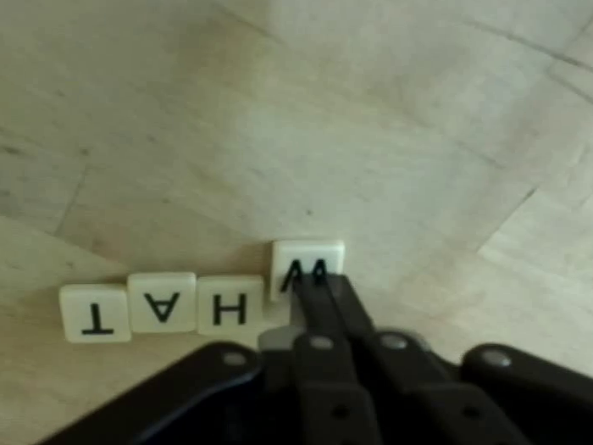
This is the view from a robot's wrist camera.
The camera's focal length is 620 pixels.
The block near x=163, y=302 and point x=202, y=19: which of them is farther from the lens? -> block near x=163, y=302
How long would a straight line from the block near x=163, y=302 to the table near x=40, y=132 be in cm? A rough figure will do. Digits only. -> 6
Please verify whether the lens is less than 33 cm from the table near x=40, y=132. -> yes
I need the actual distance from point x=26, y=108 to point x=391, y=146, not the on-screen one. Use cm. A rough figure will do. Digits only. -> 9
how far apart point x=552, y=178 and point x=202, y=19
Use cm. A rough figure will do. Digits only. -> 10
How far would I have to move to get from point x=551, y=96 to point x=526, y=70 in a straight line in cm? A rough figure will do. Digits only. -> 1
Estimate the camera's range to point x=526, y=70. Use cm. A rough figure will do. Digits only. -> 15
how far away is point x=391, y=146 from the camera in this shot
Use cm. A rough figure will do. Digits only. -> 16
